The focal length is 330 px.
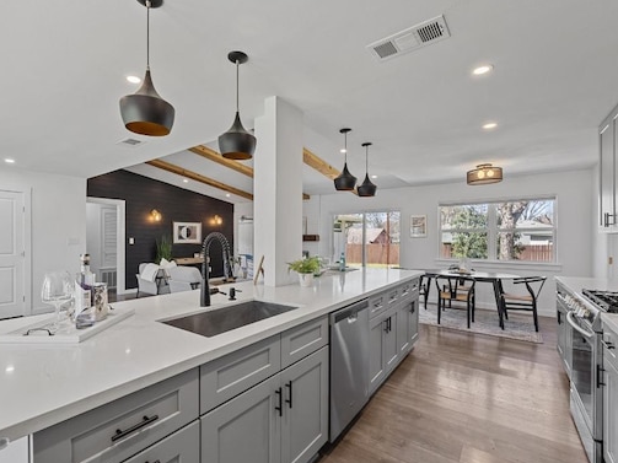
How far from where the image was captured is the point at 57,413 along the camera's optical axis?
2.34ft

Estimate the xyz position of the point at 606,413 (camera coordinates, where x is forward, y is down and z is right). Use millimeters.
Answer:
(1875, 966, 1562)

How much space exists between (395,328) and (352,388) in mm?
1025

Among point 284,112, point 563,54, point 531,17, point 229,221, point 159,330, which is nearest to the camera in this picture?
point 159,330

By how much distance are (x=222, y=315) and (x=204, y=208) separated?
782cm

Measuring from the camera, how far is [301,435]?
1.68 meters

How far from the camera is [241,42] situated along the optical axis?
199 centimetres

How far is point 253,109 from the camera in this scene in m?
2.96

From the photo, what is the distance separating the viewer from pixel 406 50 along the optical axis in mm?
2154

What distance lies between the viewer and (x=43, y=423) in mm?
690

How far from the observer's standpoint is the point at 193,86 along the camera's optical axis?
254cm

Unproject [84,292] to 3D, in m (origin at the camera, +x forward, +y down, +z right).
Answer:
(1.33, 0.26, -0.96)

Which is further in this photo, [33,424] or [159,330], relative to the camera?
[159,330]

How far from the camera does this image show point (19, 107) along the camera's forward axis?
282 centimetres

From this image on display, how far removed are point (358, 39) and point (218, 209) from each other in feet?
27.0

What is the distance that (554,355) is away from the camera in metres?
3.84

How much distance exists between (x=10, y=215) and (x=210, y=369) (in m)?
5.87

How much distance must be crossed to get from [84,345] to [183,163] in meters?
6.97

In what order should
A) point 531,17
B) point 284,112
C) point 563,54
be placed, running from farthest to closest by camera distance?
point 284,112 > point 563,54 > point 531,17

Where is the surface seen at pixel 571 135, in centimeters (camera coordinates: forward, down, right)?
(393, -104, 285)

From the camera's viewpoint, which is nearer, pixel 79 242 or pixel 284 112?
pixel 284 112

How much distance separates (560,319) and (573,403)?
40.5 inches
